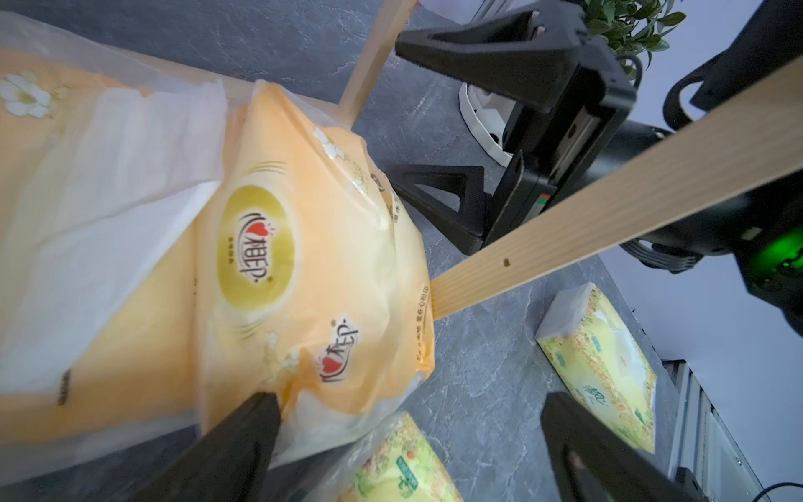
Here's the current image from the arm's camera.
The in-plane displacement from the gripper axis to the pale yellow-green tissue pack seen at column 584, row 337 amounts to 16.4 centimeters to the right and 9.8 centimeters down.
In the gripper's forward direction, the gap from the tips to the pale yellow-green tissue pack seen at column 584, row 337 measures 13.3 centimeters.
